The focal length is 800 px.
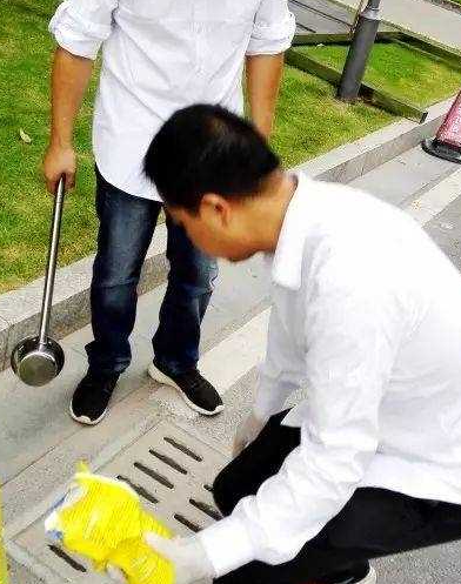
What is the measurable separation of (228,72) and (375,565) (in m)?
1.71

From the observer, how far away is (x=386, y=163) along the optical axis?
6321 mm

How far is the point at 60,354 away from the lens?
8.63 feet

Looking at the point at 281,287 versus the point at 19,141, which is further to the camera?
the point at 19,141

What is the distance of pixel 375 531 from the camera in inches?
71.3

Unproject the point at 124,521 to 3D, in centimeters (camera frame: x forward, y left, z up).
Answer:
(150, 19, -42)

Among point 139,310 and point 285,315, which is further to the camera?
point 139,310

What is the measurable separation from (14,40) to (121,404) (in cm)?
358

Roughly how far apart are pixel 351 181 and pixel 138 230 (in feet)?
10.8

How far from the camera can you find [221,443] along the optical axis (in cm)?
306

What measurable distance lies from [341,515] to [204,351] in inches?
72.1

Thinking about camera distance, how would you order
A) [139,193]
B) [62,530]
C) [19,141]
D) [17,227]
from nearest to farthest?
[62,530] → [139,193] → [17,227] → [19,141]

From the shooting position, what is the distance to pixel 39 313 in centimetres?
307

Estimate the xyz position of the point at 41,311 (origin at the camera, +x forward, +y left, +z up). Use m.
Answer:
(2.82, 0.66, -0.07)

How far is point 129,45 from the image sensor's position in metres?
2.43

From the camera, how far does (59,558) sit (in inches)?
96.0

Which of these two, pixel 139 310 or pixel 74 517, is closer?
pixel 74 517

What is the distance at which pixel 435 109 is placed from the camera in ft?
24.4

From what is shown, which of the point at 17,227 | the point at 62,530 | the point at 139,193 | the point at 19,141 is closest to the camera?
the point at 62,530

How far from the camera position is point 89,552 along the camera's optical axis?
1.48m

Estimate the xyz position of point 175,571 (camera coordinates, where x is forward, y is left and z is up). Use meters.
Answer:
(1.55, 0.10, -0.52)

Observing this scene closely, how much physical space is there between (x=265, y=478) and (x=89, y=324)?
158cm

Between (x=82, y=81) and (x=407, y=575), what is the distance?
1.94 metres
